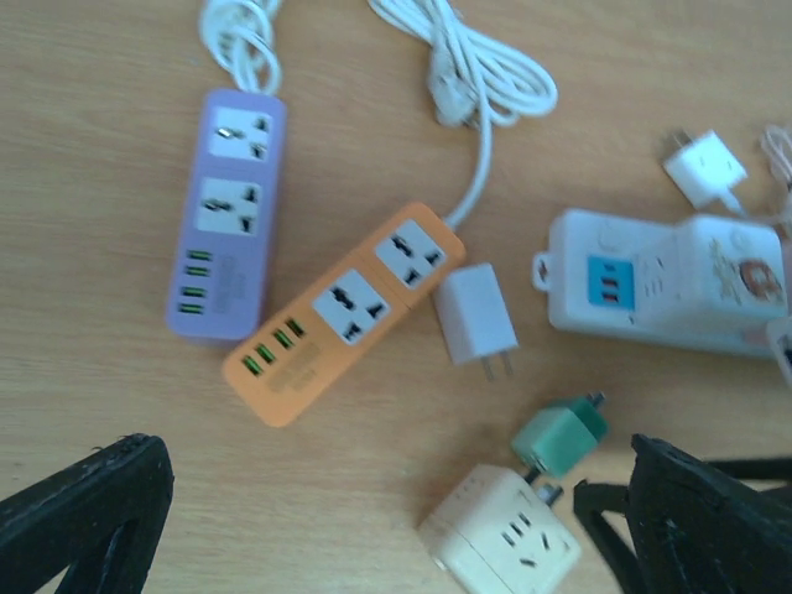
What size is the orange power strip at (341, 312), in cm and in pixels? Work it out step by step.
Real size ≈ 15.7 cm
Endpoints: (246, 401), (441, 219)
Size in the image = √((441 - 246)² + (401 - 219)²) = 267 px
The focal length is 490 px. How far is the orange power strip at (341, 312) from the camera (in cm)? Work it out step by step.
Depth = focal length × real size / size in the image = 490 × 15.7 / 267 = 28.8 cm
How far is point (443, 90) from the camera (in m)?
0.335
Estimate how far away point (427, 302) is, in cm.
32.0
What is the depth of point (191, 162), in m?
0.319
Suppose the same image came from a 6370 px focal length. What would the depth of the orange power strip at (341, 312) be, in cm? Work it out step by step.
Depth = focal length × real size / size in the image = 6370 × 15.7 / 267 = 374.6 cm
